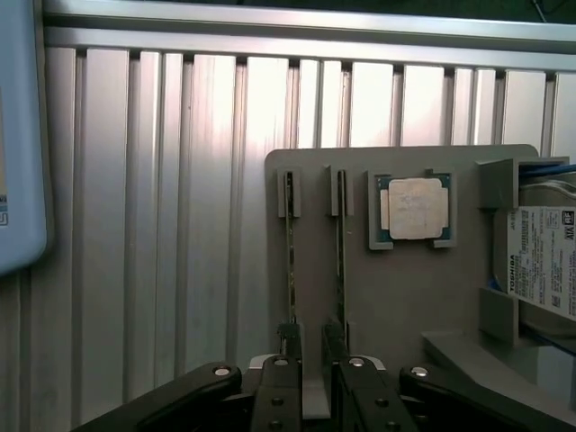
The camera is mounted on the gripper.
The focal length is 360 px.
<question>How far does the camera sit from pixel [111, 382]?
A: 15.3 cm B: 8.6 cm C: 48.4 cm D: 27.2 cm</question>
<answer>D: 27.2 cm</answer>
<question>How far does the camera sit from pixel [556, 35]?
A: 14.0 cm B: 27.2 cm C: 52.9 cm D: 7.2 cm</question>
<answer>B: 27.2 cm</answer>
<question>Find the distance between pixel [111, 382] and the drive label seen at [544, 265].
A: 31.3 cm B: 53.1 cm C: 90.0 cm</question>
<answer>A: 31.3 cm</answer>
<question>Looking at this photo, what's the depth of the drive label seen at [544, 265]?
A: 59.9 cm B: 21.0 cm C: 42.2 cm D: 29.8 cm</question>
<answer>B: 21.0 cm</answer>
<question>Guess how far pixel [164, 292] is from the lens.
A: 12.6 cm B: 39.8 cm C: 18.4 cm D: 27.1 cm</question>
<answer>D: 27.1 cm</answer>
